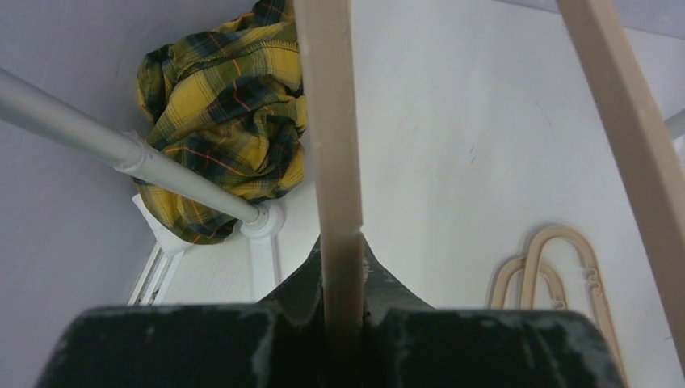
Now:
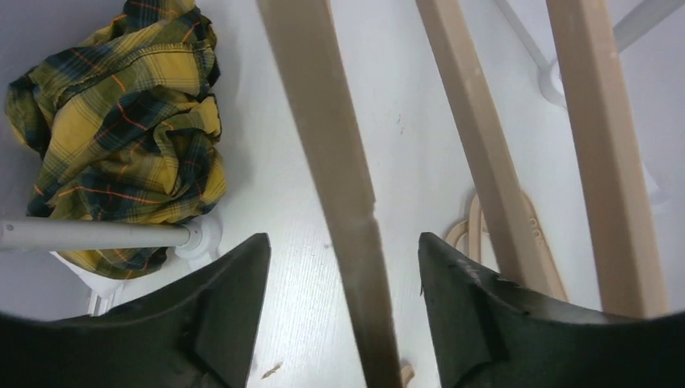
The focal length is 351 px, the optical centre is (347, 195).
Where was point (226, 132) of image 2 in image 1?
[307, 132]
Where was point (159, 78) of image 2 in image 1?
[272, 68]
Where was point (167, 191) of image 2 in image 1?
[254, 167]
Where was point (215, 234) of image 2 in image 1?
[279, 220]
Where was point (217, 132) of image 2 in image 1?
[303, 128]
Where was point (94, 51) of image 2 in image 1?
[225, 36]
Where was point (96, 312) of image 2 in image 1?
[151, 272]
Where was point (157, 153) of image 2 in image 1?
[253, 133]
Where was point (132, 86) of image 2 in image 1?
[248, 70]
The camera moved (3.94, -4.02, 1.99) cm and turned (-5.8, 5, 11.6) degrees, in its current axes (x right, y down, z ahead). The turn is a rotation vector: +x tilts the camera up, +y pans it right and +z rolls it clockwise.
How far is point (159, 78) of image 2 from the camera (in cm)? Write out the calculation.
Match in image 1: (272, 68)
Lens distortion: small
Corrected for the turn = (272, 68) rotated by (5.8, -5, -11.6) degrees = (206, 45)
Parallax in x = 206 - 159 = 47 px
Pixels from centre = 206 - 347 = -141 px
Depth = (focal length * move right - pixels from centre * move ahead) / parallax = (351 * 3.94 - (-141) * 1.99) / 47 = (1382.94 - (-280.59)) / 47 = 1663.53 / 47 = 35.4 cm
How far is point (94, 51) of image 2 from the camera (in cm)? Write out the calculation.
Match in image 1: (225, 36)
Lens distortion: small
Corrected for the turn = (225, 36) rotated by (5.8, -5, -11.6) degrees = (146, 18)
Parallax in x = 146 - 94 = 52 px
Pixels from centre = 146 - 347 = -201 px
Depth = (focal length * move right - pixels from centre * move ahead) / parallax = (351 * 3.94 - (-201) * 1.99) / 52 = (1382.94 - (-399.99)) / 52 = 1782.93 / 52 = 34.3 cm
